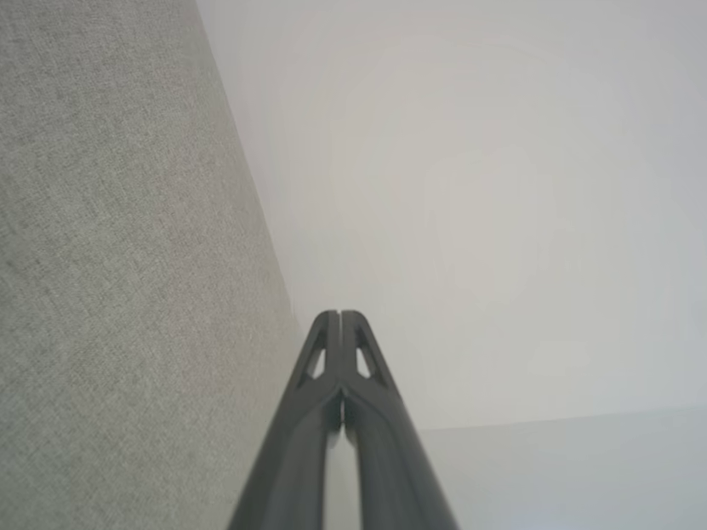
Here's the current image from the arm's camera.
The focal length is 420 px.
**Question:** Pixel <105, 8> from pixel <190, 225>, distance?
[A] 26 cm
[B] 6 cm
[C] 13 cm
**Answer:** [C] 13 cm

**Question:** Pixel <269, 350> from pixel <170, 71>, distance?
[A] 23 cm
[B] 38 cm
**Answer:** [A] 23 cm

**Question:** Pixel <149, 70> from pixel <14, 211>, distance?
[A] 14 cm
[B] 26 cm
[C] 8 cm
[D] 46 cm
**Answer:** [A] 14 cm

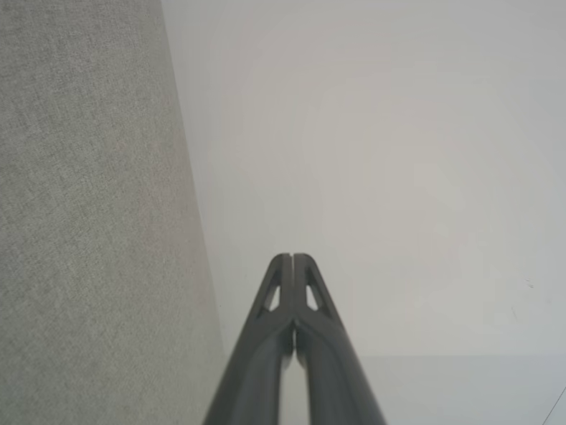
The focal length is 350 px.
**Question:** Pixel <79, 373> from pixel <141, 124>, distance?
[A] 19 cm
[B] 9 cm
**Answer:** [A] 19 cm

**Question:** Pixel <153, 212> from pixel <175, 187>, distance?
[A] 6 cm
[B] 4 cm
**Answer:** [A] 6 cm

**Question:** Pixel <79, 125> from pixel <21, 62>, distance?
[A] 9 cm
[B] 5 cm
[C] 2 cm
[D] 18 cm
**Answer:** [B] 5 cm

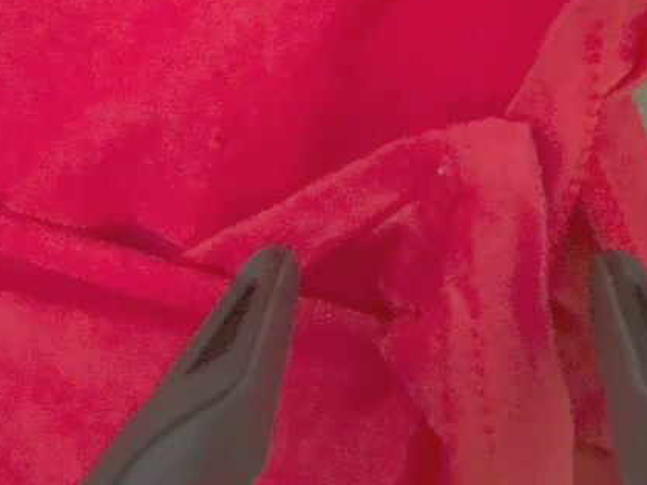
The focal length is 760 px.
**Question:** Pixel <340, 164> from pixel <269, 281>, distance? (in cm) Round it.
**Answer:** 3 cm

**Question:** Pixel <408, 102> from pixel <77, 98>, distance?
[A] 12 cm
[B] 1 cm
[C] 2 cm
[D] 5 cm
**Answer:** [D] 5 cm

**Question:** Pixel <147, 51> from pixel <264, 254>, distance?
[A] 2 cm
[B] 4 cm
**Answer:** [B] 4 cm

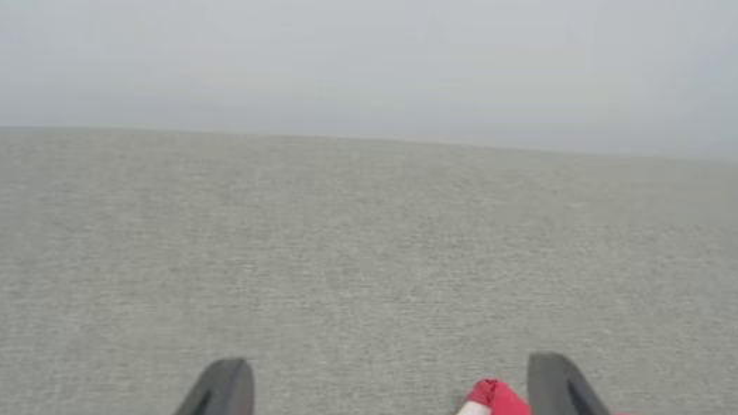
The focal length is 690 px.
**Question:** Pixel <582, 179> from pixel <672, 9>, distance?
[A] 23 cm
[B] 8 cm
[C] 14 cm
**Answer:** [A] 23 cm

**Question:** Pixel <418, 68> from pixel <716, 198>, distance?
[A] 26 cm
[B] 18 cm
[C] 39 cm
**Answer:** [A] 26 cm

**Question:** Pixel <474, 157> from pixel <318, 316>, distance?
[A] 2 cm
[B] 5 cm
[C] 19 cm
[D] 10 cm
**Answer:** [C] 19 cm

